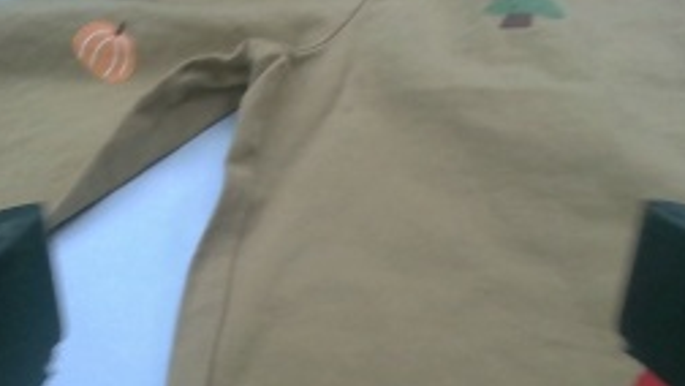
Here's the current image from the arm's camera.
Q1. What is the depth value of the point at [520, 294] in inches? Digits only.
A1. 6.5

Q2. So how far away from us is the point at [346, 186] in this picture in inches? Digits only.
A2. 7.9

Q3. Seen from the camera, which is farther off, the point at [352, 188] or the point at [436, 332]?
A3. point at [352, 188]

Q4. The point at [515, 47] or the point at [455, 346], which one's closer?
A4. point at [455, 346]

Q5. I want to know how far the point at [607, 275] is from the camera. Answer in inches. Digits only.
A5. 6.7

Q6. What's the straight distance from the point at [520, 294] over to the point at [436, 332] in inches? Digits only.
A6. 1.1

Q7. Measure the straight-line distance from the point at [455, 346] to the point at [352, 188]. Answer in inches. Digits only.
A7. 2.6

